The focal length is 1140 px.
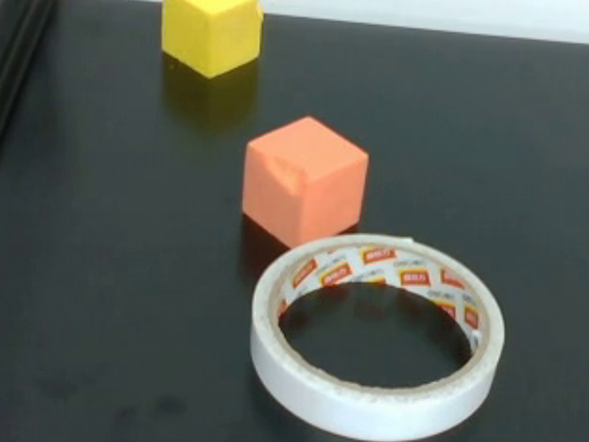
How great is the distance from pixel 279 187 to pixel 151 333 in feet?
0.315

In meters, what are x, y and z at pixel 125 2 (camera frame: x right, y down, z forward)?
(-0.097, -0.126, 0.673)

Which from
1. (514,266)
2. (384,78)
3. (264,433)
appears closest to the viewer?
(264,433)

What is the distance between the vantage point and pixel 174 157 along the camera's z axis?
1.837 feet

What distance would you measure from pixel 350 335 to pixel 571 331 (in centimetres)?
10.2

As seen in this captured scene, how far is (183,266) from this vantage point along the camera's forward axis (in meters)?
0.498

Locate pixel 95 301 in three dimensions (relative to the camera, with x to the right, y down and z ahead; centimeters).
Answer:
(-8.2, 3.4, 47.3)

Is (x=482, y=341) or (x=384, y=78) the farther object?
(x=384, y=78)

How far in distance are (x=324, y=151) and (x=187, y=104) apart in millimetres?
107

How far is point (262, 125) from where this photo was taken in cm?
59.5

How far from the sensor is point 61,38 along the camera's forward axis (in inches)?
24.69

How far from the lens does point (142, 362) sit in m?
0.450

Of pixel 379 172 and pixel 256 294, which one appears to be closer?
pixel 256 294

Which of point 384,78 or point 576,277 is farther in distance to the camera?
point 384,78

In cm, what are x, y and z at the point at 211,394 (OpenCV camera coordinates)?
(-3.2, 6.7, 44.2)

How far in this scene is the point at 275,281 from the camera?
476mm

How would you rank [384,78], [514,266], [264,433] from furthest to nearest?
[384,78] > [514,266] > [264,433]

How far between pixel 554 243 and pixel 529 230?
0.014 m

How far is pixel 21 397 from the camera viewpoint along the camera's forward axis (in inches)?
16.83

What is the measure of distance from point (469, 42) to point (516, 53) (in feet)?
0.097

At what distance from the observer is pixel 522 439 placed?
0.448 meters

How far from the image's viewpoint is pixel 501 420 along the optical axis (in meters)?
0.455

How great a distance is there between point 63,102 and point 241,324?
0.174 meters
